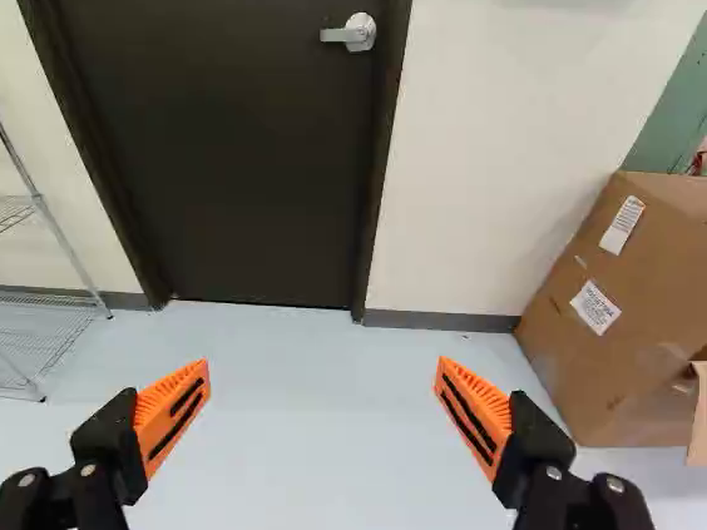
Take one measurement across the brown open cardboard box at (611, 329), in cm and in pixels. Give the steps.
True size ≈ 81.2 cm
Opposite edges: (611, 178), (611, 445)
Apparent size = 445 - 178 = 267 px
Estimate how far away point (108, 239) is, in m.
1.205
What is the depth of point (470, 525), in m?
0.768
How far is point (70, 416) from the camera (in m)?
0.961
